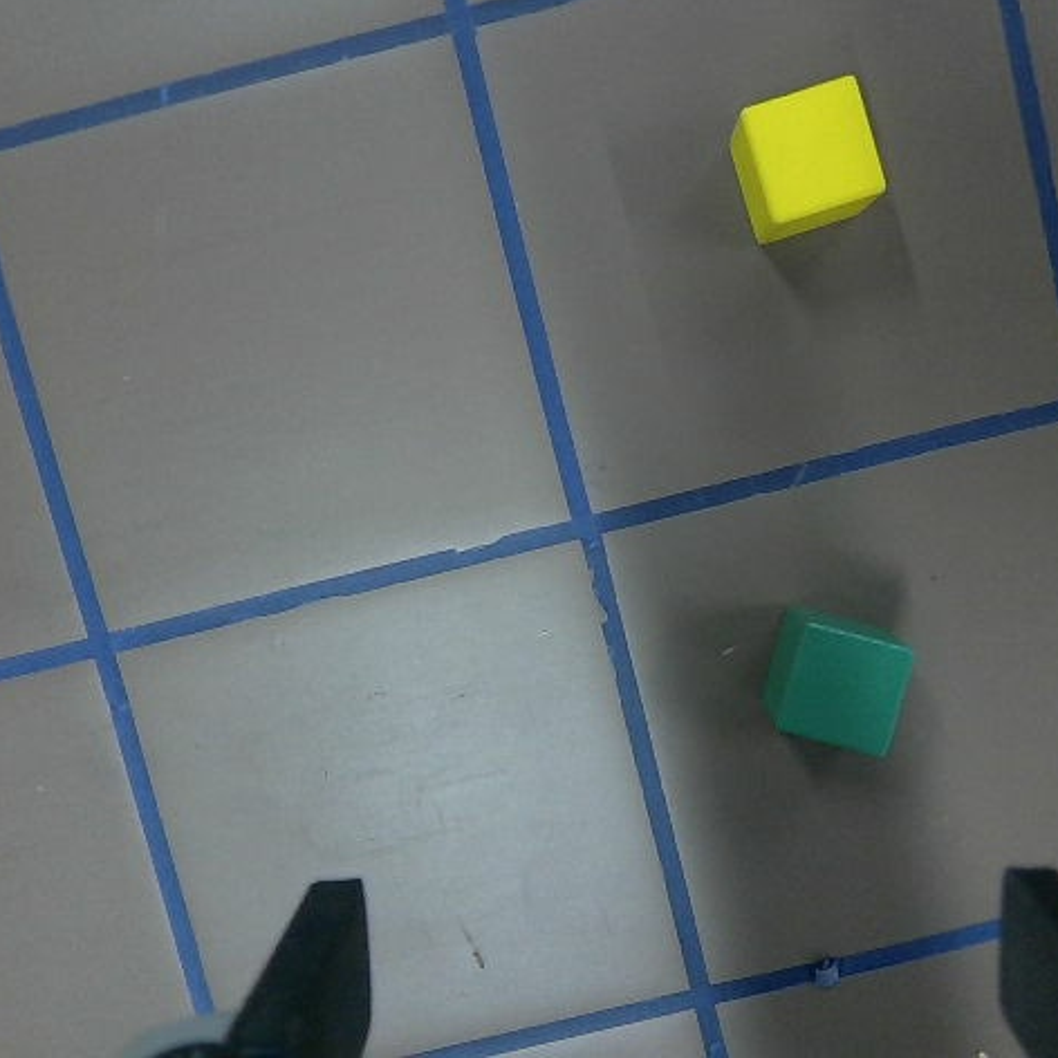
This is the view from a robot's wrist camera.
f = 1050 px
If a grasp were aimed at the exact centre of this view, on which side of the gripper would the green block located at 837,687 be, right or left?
right
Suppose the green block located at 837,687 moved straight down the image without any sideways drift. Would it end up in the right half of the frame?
yes
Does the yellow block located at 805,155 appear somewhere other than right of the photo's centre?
no
